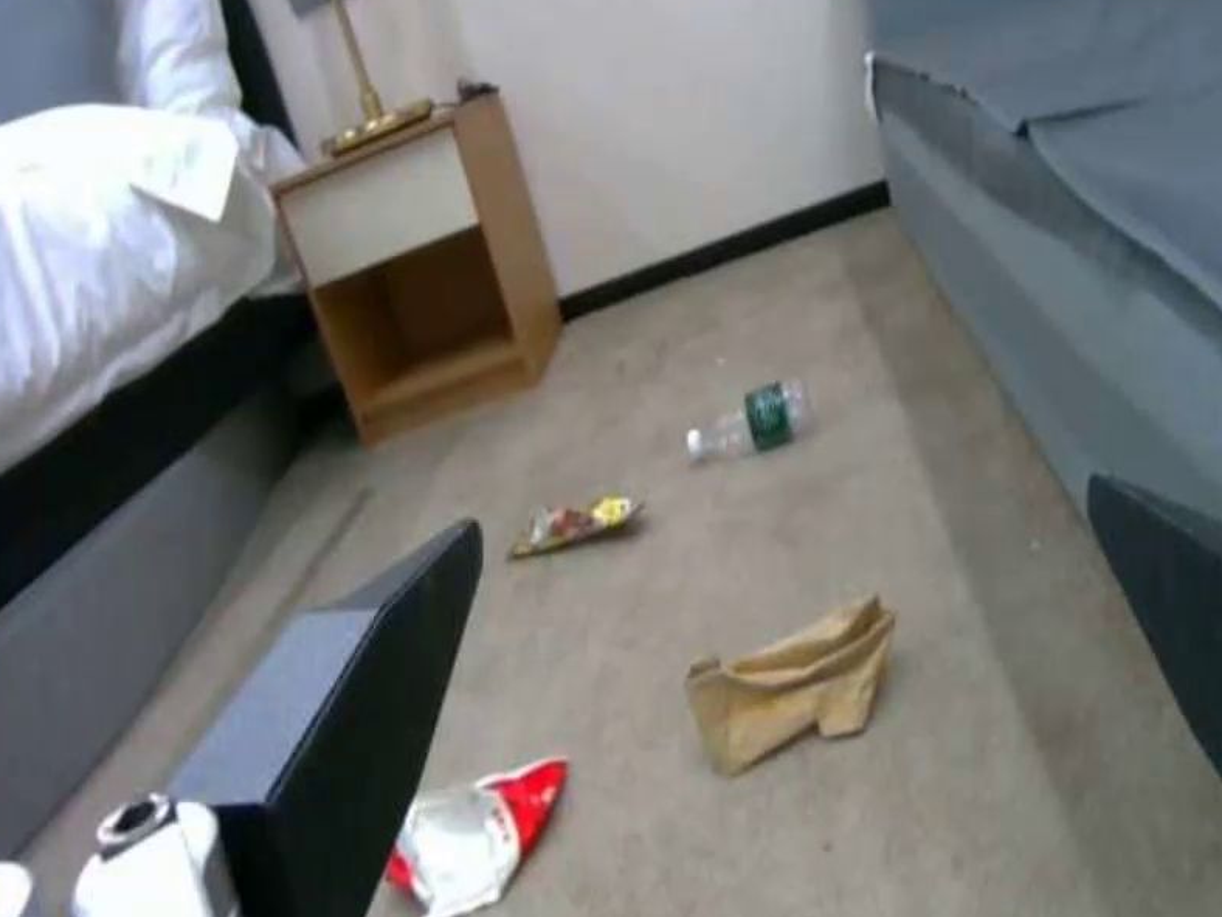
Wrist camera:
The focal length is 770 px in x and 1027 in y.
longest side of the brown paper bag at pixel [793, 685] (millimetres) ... 173
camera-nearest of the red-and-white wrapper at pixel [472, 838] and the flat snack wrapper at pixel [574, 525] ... red-and-white wrapper
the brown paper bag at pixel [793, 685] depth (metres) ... 0.662
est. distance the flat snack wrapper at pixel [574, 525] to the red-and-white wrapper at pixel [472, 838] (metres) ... 0.435
